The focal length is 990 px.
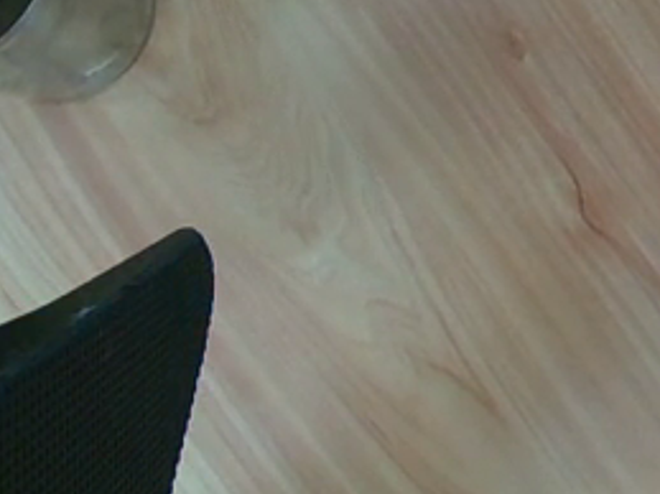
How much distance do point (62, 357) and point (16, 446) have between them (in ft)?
0.037

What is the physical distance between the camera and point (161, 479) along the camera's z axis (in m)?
0.137

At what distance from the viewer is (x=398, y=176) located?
320mm

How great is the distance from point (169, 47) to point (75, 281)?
81mm

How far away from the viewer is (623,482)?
31.9 centimetres

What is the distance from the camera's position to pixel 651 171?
0.311 metres

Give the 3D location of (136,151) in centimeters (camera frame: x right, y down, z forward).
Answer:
(-6.1, -3.2, 33.0)

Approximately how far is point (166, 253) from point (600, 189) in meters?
0.206

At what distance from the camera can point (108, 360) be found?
117 millimetres

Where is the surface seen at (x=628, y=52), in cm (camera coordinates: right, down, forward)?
(9.7, -6.3, 30.9)

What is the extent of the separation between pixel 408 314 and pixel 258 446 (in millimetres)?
63

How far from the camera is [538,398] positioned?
320 mm

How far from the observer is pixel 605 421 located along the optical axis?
31.8 centimetres

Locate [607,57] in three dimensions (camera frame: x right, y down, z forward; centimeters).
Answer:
(9.1, -6.2, 31.0)

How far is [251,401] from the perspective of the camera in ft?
1.085

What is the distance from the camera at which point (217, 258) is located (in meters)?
0.329
